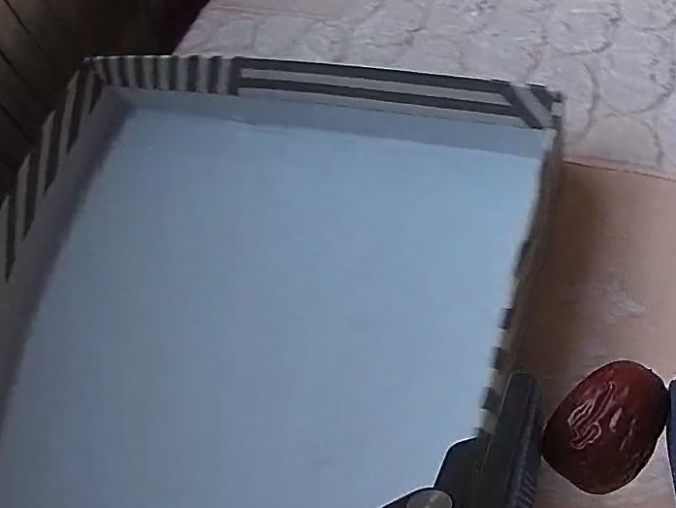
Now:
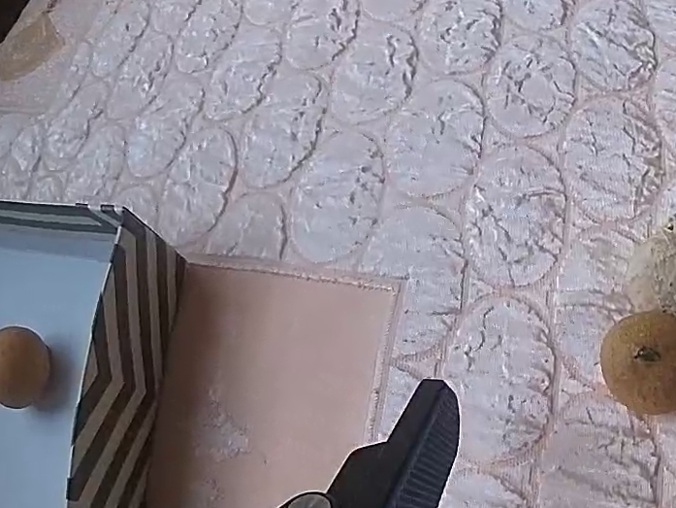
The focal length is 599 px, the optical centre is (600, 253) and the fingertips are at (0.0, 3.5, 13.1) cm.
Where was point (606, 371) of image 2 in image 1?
out of view
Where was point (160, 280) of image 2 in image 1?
[558, 169]
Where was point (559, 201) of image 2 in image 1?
out of view
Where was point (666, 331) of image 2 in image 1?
out of view
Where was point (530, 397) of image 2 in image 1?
out of view
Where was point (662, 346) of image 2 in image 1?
out of view
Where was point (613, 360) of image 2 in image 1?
out of view
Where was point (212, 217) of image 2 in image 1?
[580, 127]
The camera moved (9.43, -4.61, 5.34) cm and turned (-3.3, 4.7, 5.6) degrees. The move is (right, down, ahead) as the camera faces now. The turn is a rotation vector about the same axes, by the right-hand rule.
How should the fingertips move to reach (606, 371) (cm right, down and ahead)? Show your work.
Same point in image 1: out of view, so can't triangulate
Depth by eye: about 14.1 cm
Right of the camera = (x - centre x) * depth / focal length = (606 - 600) * 14.1 / 599 = 0.1 cm
Down from the camera = (y - centre y) * depth / focal length = (371 - 253) * 14.1 / 599 = 2.8 cm
Offset = (right, down, depth) - fingertips = (0.1, 2.8, 14.1) - (0.0, 3.5, 13.1) = (0.1, -0.7, 1.0) cm
Would closing now pinch that exact spot? maybe
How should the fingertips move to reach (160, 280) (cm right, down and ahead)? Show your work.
Same point in image 1: (558, 169)
Lens distortion: too large to triangulate
Depth by eye: about 13.8 cm
Right of the camera: about -12.7 cm
Down from the camera: about 0.8 cm
Offset = (right, down, depth) - fingertips = (-12.7, 0.8, 13.8) - (0.0, 3.5, 13.1) = (-12.7, -2.7, 0.7) cm
Would closing now pinch that exact spot? no
